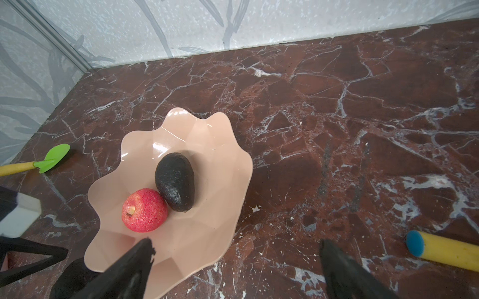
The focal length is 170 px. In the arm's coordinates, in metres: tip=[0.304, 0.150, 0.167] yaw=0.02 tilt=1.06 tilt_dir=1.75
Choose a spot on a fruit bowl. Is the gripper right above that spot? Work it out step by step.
Fruit bowl: at (192, 240)
Spot straight below the gripper: (262, 257)
Offset right in the picture ≈ -0.095 m
Offset up in the picture ≈ 0.020 m
Picture right, in the arm's axes = (cos(yaw), sin(yaw)) = (cos(0.02), sin(0.02)) = (1.000, 0.020)
Picture up, in the arm's axes = (-sin(yaw), cos(yaw)) = (-0.020, 1.000)
Move = offset right × picture right + offset up × picture up = -0.095 × (1.000, 0.020) + 0.020 × (-0.020, 1.000) = (-0.095, 0.018) m
Target = tip + move = (0.304, 0.150) + (-0.095, 0.018) = (0.209, 0.168) m
Distance to move = √((-0.095)² + 0.018²) = 0.097 m
Lined up (within 0.02 m)? 0.097 ≥ 0.02, so no
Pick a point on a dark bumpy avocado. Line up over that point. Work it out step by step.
Dark bumpy avocado: at (173, 173)
Spot straight below the gripper: (262, 257)
Offset right in the picture ≈ -0.116 m
Offset up in the picture ≈ 0.100 m
Picture right, in the arm's axes = (cos(yaw), sin(yaw)) = (cos(0.02), sin(0.02)) = (1.000, 0.020)
Picture up, in the arm's axes = (-sin(yaw), cos(yaw)) = (-0.020, 1.000)
Move = offset right × picture right + offset up × picture up = -0.116 × (1.000, 0.020) + 0.100 × (-0.020, 1.000) = (-0.118, 0.098) m
Target = tip + move = (0.304, 0.150) + (-0.118, 0.098) = (0.186, 0.248) m
Distance to move = √((-0.118)² + 0.098²) = 0.153 m
Lined up before moving (within 0.02 m)? 0.153 ≥ 0.02, so no
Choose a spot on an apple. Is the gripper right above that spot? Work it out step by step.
Apple: at (145, 209)
Spot straight below the gripper: (262, 257)
Offset right in the picture ≈ -0.147 m
Offset up in the picture ≈ 0.053 m
Picture right, in the arm's axes = (cos(yaw), sin(yaw)) = (cos(0.02), sin(0.02)) = (1.000, 0.020)
Picture up, in the arm's axes = (-sin(yaw), cos(yaw)) = (-0.020, 1.000)
Move = offset right × picture right + offset up × picture up = -0.147 × (1.000, 0.020) + 0.053 × (-0.020, 1.000) = (-0.148, 0.050) m
Target = tip + move = (0.304, 0.150) + (-0.148, 0.050) = (0.156, 0.200) m
Distance to move = √((-0.148)² + 0.050²) = 0.156 m
Lined up (within 0.02 m)? 0.156 ≥ 0.02, so no
